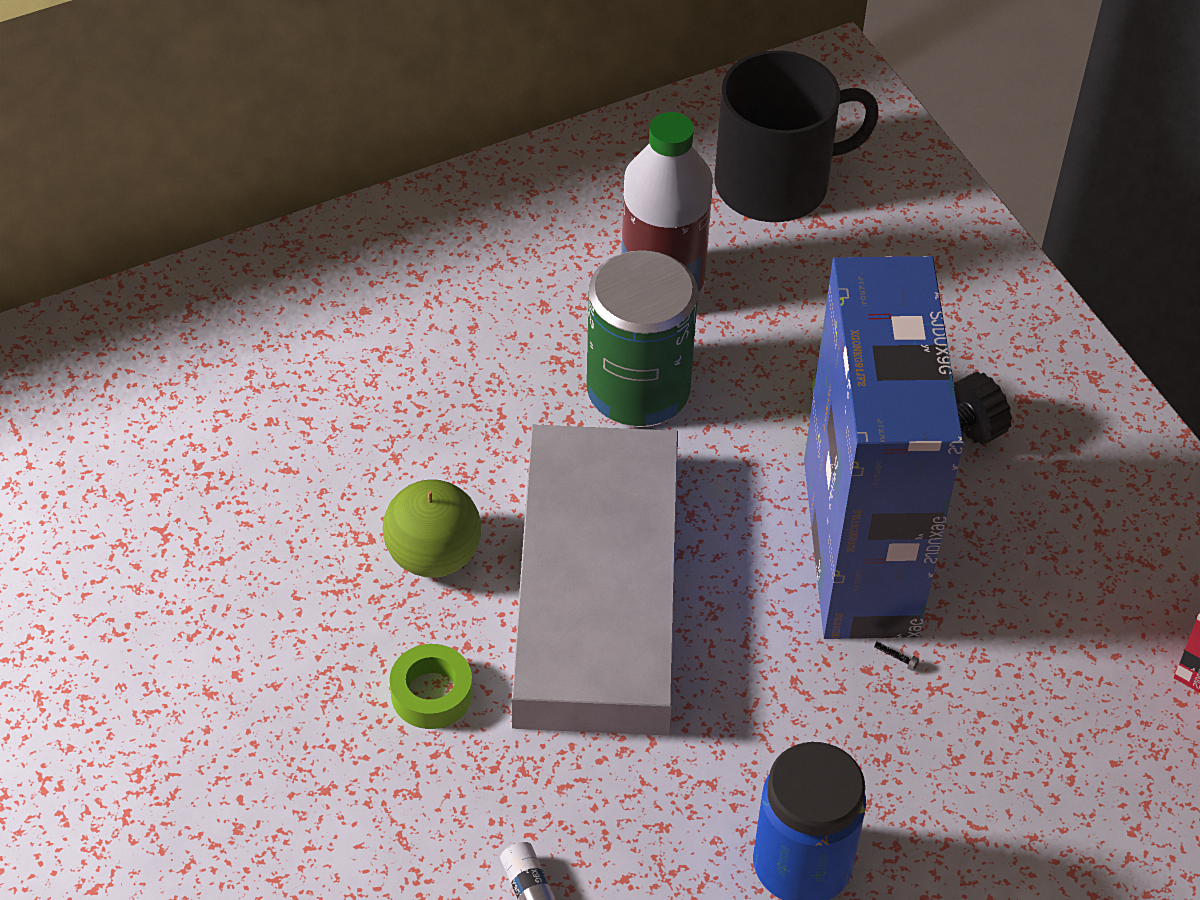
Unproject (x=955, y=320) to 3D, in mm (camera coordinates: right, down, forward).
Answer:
(260, -95, 1741)

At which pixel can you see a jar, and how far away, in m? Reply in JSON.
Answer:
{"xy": [809, 822], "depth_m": 1.371}

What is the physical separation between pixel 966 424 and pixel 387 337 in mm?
419

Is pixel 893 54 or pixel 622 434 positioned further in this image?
pixel 893 54

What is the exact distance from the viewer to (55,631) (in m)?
1.561

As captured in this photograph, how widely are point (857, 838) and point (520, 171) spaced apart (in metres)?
0.644

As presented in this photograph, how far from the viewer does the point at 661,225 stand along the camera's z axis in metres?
1.657

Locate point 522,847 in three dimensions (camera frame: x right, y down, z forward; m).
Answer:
(-0.047, 0.242, 1.448)

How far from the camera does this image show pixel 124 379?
66.62 inches

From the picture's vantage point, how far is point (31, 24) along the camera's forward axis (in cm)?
154.9

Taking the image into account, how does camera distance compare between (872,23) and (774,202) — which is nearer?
(774,202)

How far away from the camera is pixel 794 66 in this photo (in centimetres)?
178.2

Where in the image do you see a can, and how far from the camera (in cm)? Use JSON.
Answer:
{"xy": [641, 337], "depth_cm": 159.3}

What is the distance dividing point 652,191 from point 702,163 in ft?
0.139

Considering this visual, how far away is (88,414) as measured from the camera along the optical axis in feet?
5.486

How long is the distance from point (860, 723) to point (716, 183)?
0.480m

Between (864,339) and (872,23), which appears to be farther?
(872,23)

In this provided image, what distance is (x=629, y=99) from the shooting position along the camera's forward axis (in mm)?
1875

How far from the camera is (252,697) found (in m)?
1.533
